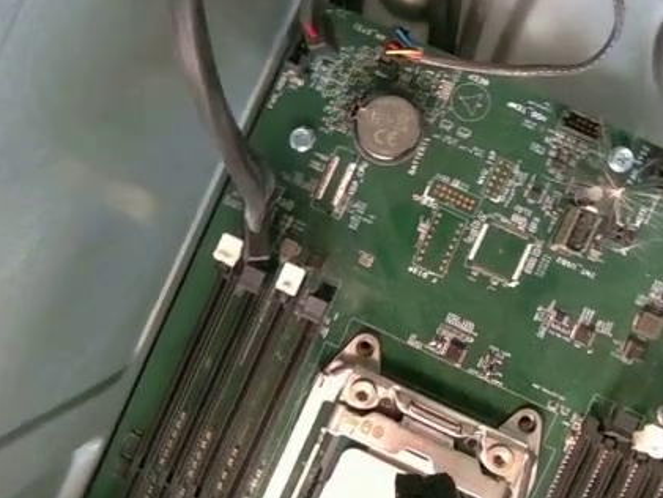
Does the spot at (x=25, y=188) or the spot at (x=449, y=117) sit farther from the camera? The spot at (x=449, y=117)
How much distance separates the camera from the cpu cover at (x=421, y=419)? No need to be exact. Don't use digits. Eight inches
For this image, determine the depth of the spot at (x=424, y=152). No need to be exact. Don't use digits. Eight inches
